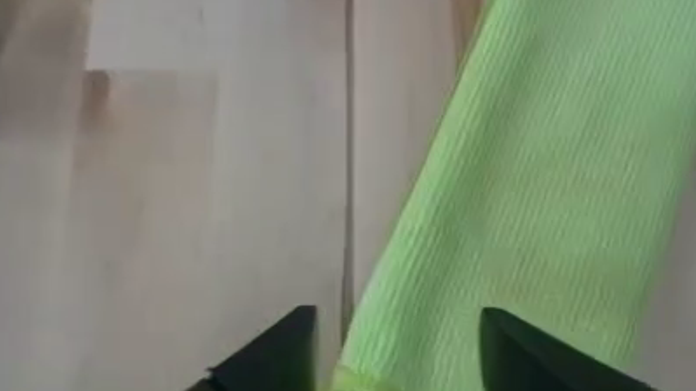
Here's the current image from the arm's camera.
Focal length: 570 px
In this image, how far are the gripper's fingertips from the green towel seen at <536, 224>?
That's about 7.1 cm.
